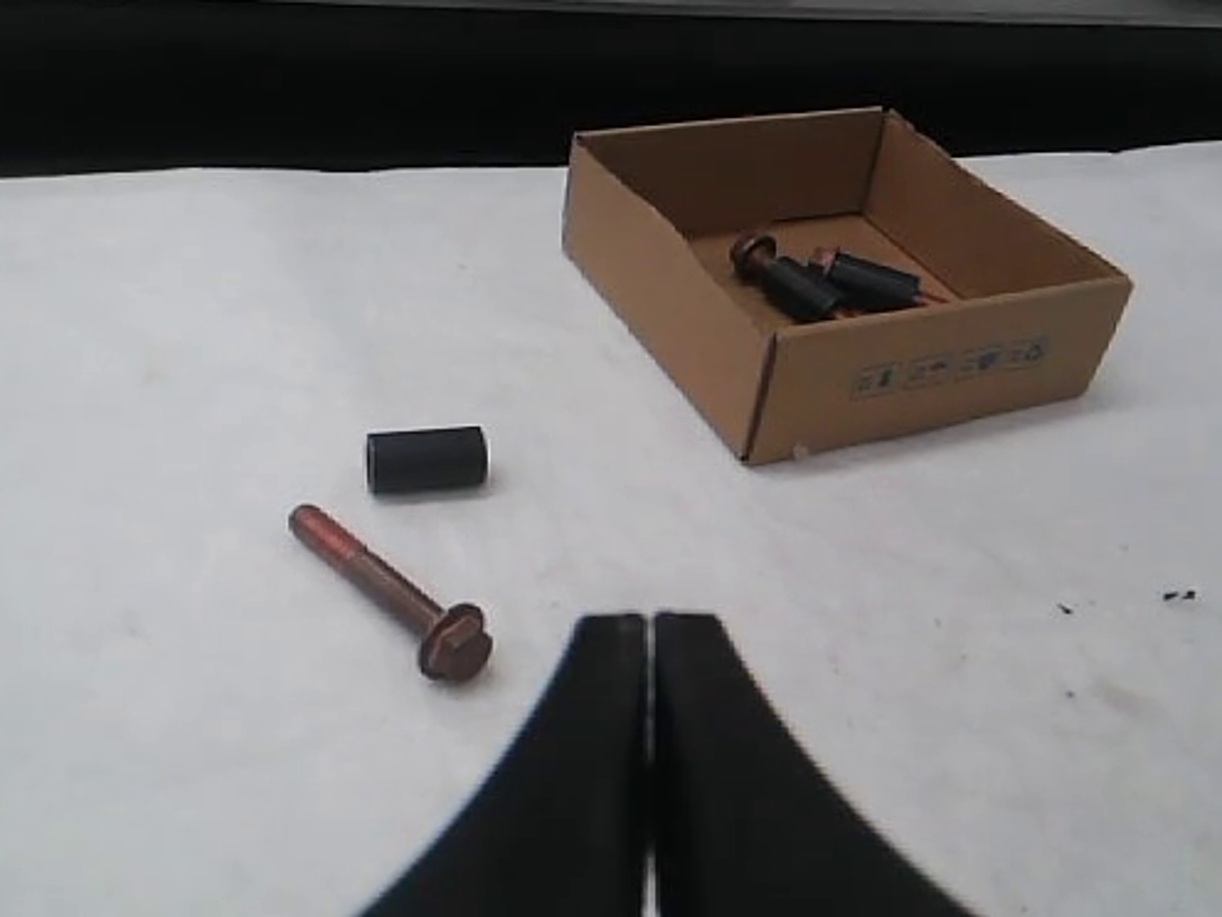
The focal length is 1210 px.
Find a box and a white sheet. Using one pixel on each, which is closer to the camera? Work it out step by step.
Box: at (742, 171), depth: about 50.1 cm
White sheet: at (151, 755), depth: about 26.9 cm
Depths: 26.9 < 50.1
Answer: white sheet
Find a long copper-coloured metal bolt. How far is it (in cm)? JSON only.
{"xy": [457, 647], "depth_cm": 28.9}
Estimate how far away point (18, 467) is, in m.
0.338
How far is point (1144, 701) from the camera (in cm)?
32.3
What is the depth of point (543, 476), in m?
0.366
